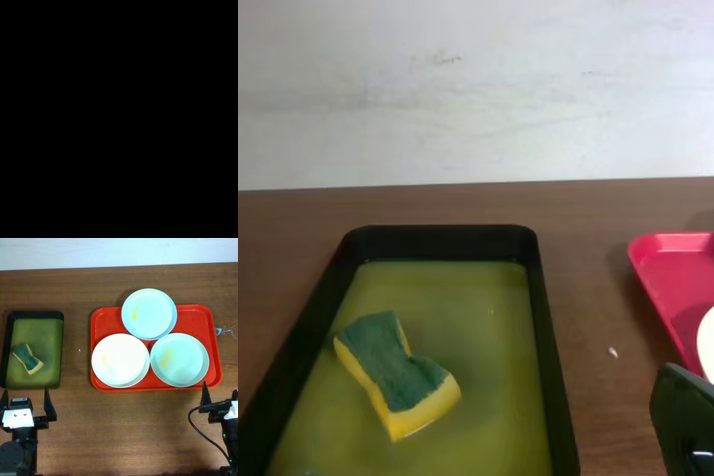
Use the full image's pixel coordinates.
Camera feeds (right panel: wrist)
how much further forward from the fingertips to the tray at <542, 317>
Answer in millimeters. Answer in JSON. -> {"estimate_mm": 211}
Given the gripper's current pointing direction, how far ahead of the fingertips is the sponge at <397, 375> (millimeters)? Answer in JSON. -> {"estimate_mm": 148}
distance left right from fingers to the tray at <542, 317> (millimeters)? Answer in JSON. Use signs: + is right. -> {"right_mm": 79}
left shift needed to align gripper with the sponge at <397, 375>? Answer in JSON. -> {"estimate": true}
